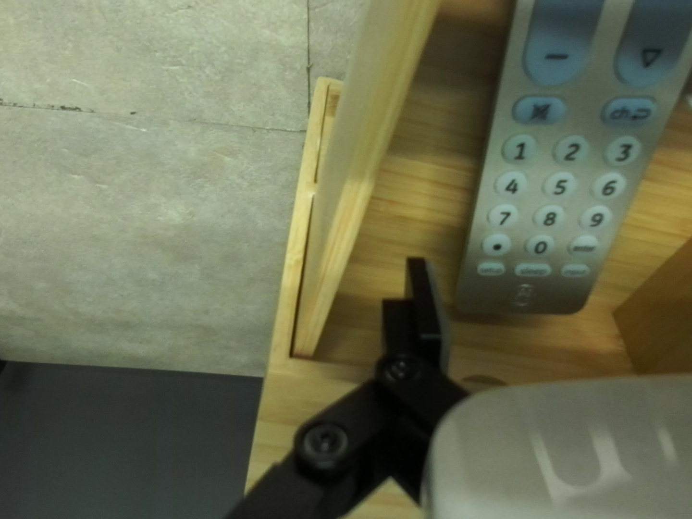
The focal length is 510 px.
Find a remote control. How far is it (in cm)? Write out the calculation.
Location: (567, 134)
Edge pixels: (489, 135), (645, 167)
Apparent size = sqrt((645 - 489)**2 + (167 - 135)**2) = 159 px
Physical size ~ 4.7 cm
Distance from the camera = focal length * physical size / apparent size = 510 * 4.7 / 159 = 15.1 cm
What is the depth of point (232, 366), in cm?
50.3
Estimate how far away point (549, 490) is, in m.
0.07
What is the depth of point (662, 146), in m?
0.17
